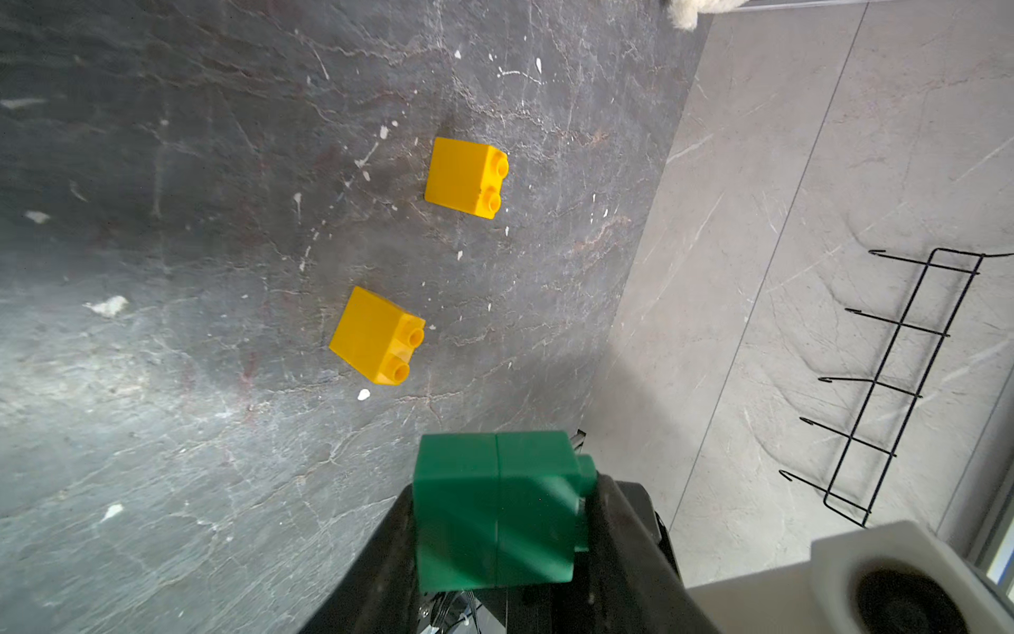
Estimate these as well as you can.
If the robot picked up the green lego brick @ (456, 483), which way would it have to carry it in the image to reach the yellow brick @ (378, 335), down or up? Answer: Up
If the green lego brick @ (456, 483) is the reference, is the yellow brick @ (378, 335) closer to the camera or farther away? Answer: Farther
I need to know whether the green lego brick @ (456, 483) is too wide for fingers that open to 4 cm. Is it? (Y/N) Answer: N
